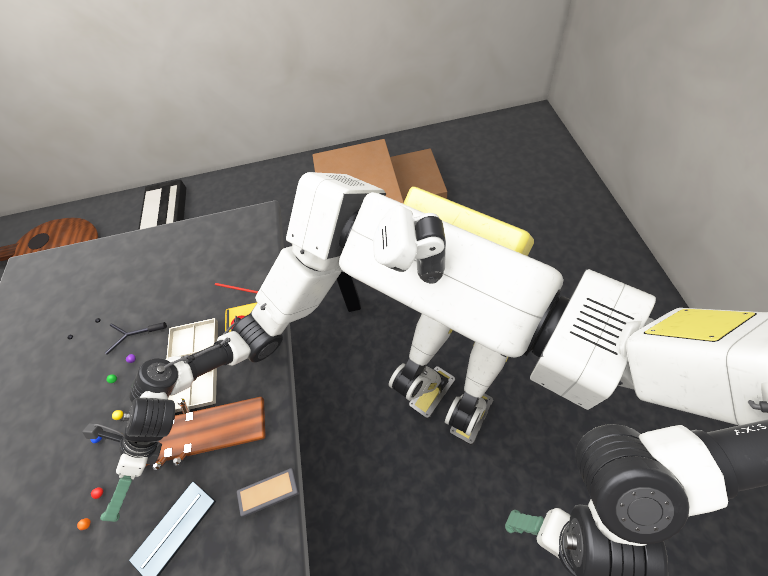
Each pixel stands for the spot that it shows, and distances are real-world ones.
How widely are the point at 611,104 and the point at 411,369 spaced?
185.8 cm

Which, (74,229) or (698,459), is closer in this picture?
(698,459)

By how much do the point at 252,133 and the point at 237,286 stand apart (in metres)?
1.688

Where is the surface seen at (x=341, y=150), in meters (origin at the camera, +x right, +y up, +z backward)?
(-0.240, 0.775, -2.381)

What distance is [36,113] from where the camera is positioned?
2.331 m

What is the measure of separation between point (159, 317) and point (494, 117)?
2446mm

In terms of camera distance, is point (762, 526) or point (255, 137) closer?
point (762, 526)

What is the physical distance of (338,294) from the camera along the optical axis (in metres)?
2.229

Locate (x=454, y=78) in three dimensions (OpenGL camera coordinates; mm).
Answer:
(440, 1306, -2634)

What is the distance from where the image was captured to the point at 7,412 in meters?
1.204

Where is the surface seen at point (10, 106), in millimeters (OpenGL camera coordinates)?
(-2012, 978, -2276)

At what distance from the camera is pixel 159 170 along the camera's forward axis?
2.777 metres

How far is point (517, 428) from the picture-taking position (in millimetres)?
1780

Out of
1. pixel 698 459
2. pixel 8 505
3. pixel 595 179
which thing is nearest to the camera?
pixel 698 459

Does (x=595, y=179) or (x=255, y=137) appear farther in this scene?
(x=255, y=137)

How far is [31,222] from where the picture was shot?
2.776 metres

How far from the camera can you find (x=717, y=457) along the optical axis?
384 millimetres

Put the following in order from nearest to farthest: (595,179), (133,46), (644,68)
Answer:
(644,68) < (133,46) < (595,179)

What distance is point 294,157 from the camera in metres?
2.847

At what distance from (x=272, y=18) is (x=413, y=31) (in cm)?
76.1

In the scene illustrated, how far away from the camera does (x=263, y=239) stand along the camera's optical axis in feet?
4.759

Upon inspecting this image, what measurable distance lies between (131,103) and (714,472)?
9.535 ft

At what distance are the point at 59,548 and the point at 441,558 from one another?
119.6 cm
